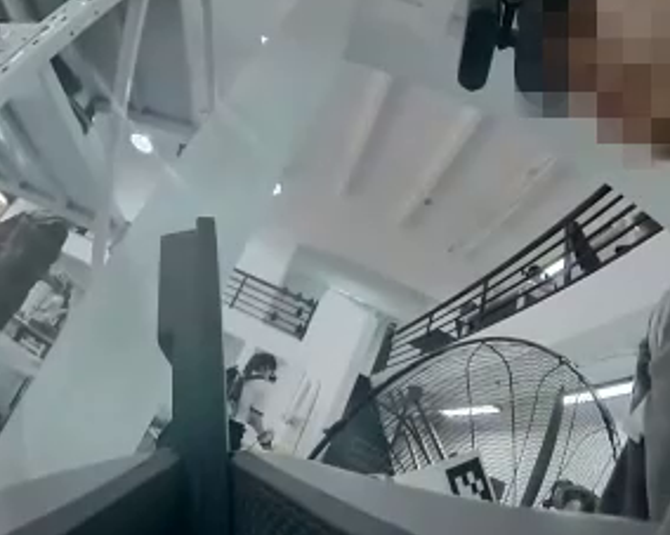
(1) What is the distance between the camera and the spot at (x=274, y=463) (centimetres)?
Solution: 9.8 cm.
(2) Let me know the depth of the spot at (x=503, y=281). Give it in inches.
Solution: 159.5 in.
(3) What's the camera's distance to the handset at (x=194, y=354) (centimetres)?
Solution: 10.6 cm.
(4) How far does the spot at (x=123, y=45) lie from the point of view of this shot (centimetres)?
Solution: 50.0 cm.
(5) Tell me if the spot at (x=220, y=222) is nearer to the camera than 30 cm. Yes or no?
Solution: No.
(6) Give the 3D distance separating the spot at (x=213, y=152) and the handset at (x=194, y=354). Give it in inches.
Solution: 33.0 in.
